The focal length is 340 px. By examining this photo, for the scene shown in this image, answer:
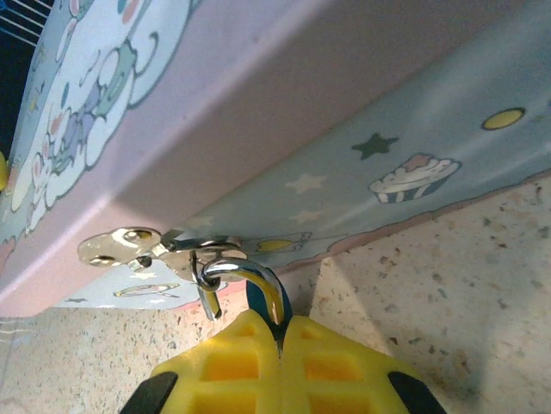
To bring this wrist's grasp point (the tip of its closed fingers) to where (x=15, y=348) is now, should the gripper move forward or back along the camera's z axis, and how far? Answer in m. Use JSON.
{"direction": "forward", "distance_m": 0.262}

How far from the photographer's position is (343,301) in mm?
102

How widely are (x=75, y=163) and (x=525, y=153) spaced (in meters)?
0.091

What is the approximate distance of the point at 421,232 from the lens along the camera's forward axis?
0.299 feet

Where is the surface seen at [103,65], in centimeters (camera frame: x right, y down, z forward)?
(-3.6, -3.0, 6.9)

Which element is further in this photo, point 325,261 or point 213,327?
point 213,327

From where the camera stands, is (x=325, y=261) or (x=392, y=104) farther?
(x=325, y=261)

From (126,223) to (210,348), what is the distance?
0.032 meters

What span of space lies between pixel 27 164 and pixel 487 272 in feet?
0.440

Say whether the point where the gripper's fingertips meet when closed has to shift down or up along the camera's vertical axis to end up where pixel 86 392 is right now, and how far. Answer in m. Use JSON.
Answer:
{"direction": "down", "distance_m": 0.081}

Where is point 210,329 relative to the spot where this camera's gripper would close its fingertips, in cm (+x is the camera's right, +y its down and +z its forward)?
(-2.9, 1.5, 4.9)

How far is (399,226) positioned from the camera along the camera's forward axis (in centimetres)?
9.2

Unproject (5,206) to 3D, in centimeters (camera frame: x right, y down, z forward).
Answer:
(-9.5, -0.1, 11.6)

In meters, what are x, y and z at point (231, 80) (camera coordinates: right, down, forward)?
(-0.005, -0.015, 0.039)

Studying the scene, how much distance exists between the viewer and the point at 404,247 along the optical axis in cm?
9.4

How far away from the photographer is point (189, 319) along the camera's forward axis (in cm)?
15.4

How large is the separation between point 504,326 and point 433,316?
0.015m

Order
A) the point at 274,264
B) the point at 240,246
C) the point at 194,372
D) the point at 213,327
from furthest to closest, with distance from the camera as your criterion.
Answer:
the point at 213,327, the point at 274,264, the point at 240,246, the point at 194,372

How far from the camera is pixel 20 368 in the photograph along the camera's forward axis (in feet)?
1.067

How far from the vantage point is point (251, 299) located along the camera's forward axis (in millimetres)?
98

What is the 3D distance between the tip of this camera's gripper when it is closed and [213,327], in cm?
5.8

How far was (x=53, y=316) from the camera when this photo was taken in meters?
0.289

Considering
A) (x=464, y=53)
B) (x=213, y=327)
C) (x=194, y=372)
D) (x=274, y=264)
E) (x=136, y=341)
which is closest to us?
(x=464, y=53)

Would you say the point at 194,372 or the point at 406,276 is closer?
the point at 194,372

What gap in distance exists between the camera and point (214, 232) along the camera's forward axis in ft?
0.247

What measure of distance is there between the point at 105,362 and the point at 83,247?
0.563ft
